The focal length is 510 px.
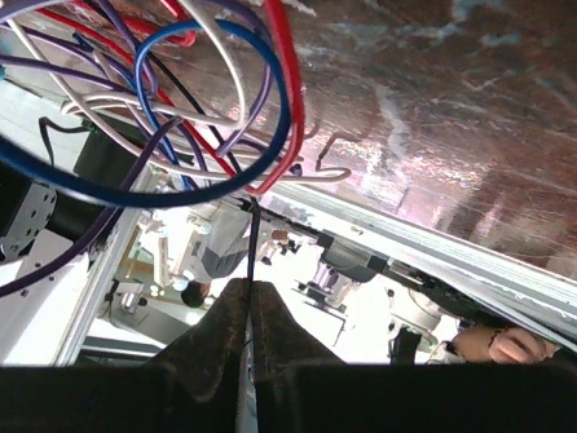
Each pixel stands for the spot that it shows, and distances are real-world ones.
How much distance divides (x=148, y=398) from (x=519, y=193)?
0.105 meters

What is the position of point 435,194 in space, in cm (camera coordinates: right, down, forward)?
(4.5, -0.7, 16.1)

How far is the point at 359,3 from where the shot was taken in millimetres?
61

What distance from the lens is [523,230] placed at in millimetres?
157

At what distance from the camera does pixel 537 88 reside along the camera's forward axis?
64 millimetres

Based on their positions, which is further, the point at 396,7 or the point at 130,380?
the point at 396,7

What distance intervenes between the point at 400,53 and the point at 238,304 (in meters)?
0.068

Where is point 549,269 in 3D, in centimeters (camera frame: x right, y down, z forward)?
(10.7, 2.2, 21.6)

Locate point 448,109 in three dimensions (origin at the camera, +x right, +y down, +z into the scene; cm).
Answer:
(2.6, -1.7, 8.4)

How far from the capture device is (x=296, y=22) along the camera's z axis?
0.246 ft

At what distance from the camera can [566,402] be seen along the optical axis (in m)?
0.033

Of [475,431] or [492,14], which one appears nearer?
[475,431]

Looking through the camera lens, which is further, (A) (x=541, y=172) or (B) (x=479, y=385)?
(A) (x=541, y=172)

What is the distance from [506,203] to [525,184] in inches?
1.00

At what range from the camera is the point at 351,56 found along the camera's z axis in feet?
0.258

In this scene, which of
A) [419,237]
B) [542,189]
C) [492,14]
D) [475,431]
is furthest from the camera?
[419,237]

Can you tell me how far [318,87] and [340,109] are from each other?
0.036 feet

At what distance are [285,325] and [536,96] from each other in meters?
0.060

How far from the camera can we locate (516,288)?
294 mm

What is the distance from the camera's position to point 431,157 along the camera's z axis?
0.385 feet

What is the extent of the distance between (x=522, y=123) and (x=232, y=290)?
0.078m

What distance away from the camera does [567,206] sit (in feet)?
0.361

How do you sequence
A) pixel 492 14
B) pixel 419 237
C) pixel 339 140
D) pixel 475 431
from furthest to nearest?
pixel 419 237 > pixel 339 140 > pixel 492 14 > pixel 475 431
